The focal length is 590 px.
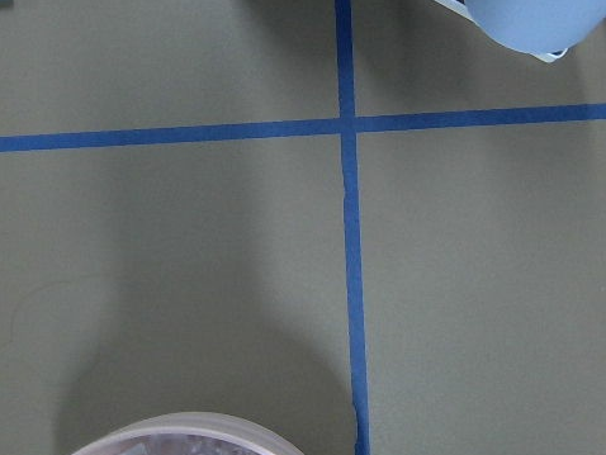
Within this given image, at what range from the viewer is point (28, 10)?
37.8 centimetres

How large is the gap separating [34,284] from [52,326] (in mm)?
30

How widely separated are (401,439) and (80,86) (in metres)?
0.310

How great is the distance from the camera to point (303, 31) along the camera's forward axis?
14.54 inches

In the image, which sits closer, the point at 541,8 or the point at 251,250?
the point at 541,8

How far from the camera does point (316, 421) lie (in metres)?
0.388

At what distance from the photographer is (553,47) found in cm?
29.3

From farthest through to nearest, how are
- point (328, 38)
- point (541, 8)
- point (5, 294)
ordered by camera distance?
point (5, 294)
point (328, 38)
point (541, 8)

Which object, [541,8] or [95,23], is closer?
[541,8]

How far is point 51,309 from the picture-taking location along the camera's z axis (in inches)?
15.46

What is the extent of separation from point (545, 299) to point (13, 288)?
13.66 inches

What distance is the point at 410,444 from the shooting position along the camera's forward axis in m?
0.385

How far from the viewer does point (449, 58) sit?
36.6 cm

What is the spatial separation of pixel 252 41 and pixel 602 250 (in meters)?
0.258

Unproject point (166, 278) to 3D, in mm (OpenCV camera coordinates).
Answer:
(-89, 33, 387)

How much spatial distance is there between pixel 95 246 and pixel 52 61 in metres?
0.125

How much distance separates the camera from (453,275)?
14.80 inches

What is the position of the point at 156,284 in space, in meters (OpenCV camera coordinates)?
(-0.096, 0.037, 0.387)

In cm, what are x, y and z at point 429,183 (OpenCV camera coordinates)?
(8.0, -2.8, 37.2)

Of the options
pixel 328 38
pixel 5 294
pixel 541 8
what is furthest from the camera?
pixel 5 294

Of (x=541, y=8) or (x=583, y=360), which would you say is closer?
(x=541, y=8)

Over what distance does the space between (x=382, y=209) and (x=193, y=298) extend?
5.35 inches

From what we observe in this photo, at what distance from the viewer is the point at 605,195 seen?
36.7 centimetres
